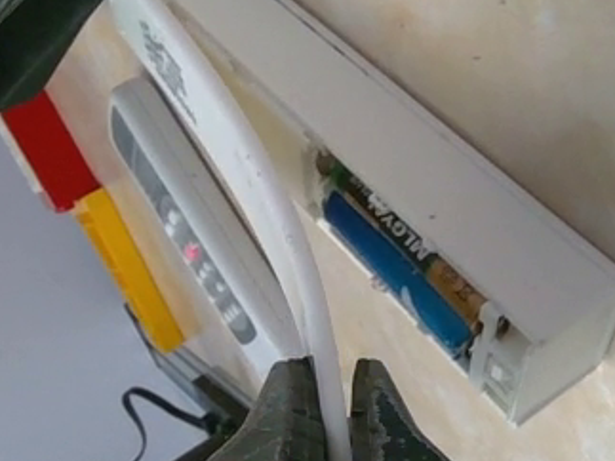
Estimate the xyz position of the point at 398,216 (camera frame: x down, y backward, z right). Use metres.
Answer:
(-0.002, -0.142, 0.016)

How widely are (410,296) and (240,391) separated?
0.37m

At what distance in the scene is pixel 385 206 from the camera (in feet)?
0.48

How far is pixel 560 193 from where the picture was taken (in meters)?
0.14

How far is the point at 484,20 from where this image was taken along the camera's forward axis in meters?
0.13

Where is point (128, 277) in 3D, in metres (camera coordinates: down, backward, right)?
(0.032, -0.571, -0.121)

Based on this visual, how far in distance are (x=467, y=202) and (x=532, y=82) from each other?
0.077 feet

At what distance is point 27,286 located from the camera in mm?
745

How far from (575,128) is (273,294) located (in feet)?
0.62

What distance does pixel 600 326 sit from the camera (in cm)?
13.4

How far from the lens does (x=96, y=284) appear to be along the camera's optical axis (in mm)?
769

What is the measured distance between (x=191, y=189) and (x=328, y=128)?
0.16 m

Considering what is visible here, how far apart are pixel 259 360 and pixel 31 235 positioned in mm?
475

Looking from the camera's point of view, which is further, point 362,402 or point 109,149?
point 109,149

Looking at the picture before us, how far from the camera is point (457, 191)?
14.2 cm

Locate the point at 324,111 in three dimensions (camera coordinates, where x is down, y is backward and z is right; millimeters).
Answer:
(-22, -157, 4)

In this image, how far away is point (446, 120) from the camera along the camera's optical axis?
156 millimetres

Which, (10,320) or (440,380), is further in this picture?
(10,320)

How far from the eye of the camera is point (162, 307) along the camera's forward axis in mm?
581

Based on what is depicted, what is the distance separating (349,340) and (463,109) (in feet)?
0.45

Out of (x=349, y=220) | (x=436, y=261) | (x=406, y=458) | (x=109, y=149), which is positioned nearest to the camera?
(x=406, y=458)

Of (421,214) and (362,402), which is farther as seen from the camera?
(421,214)

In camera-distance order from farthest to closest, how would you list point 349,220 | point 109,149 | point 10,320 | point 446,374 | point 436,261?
point 10,320 > point 109,149 > point 446,374 > point 349,220 > point 436,261
